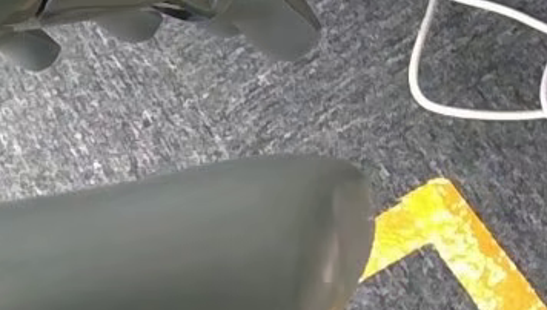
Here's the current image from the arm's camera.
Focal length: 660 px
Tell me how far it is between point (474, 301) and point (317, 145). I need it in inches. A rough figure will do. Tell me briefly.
Somewhere around 7 in.
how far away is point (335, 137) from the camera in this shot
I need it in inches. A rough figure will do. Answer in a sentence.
I'd say 25 in.
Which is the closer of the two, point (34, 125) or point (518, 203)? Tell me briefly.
Point (518, 203), it seems.
